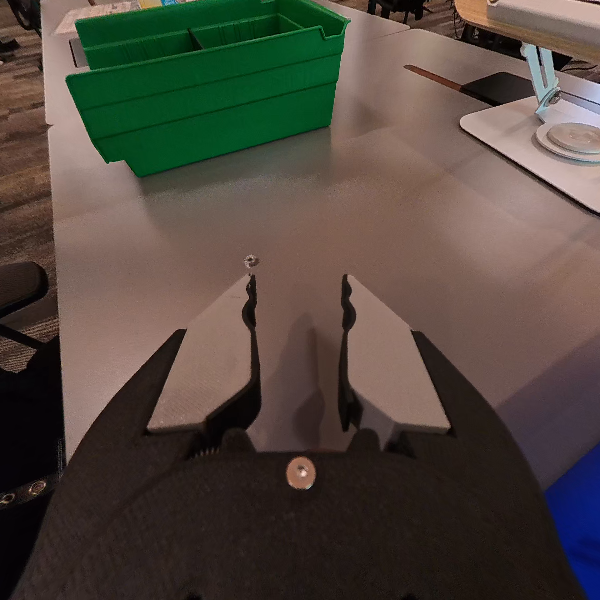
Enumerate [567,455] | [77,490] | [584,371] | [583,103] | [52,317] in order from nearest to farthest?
[77,490]
[567,455]
[584,371]
[583,103]
[52,317]

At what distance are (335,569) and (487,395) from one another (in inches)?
6.77

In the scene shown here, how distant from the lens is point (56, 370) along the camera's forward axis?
0.340 metres

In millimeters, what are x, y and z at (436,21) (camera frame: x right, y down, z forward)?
(1591, -3253, 2936)

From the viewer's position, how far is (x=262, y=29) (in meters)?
0.385

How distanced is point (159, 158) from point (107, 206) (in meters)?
0.082

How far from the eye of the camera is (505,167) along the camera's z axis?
28.8cm

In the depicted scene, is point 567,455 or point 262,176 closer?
point 567,455

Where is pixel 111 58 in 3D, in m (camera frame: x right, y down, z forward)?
(-0.261, -0.334, 0.348)

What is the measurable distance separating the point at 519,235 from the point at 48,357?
593mm

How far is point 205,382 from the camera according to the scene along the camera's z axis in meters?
0.073

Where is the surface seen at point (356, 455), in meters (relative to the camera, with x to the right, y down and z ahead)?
(0.012, 0.032, 0.052)

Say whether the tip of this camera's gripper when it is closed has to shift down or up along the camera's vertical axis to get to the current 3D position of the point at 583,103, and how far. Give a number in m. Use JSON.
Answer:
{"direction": "up", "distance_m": 0.264}

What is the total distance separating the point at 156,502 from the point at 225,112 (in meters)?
0.351

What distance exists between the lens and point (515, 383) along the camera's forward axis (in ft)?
0.547

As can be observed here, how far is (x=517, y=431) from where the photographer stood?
0.152 metres

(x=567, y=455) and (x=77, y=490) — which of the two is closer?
(x=77, y=490)

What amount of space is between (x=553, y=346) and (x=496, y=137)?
278 millimetres

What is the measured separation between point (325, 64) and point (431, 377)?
360mm

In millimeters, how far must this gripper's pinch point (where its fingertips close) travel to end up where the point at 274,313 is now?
60

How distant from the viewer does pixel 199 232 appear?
0.255m

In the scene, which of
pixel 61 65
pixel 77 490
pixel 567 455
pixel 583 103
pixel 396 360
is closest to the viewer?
pixel 77 490

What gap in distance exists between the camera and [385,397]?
0.227ft

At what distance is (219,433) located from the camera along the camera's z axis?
65mm

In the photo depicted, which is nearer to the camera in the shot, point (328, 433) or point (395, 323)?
point (395, 323)

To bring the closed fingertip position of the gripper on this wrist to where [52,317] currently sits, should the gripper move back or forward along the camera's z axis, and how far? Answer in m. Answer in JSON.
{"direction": "forward", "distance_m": 0.961}

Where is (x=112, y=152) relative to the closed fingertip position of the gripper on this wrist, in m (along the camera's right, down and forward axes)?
(-0.202, -0.146, 0.119)
